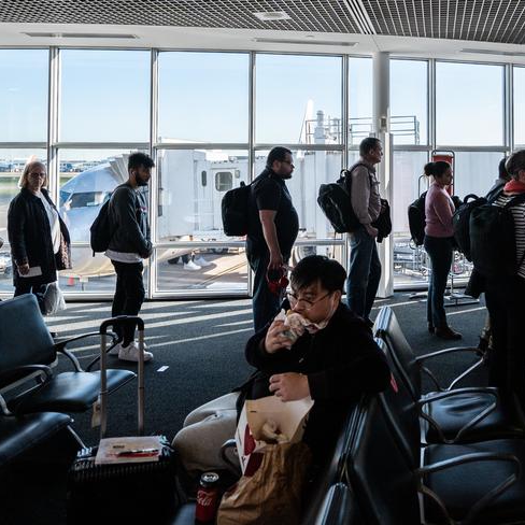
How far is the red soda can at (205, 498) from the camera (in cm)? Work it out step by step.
Opposite edges: (210, 471), (205, 524)
Physical size ≈ 15.2 cm
Apparent size = √((210 − 205)² + (524 − 471)²) = 53 px
Focal length ≈ 610 px
Distance = focal length × physical size ÷ apparent size = 610 × 15.2 ÷ 53 = 174.9 cm
